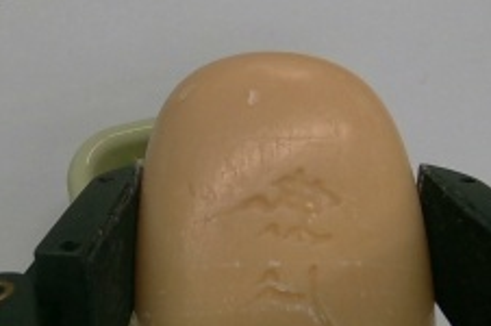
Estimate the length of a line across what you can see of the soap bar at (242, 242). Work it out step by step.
Real size: about 5.2 cm
Endpoints: (140, 242), (424, 242)
Size in pixels = 424 - 140 = 284 px
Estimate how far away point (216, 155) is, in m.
0.084
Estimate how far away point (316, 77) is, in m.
0.093
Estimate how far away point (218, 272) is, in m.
0.078
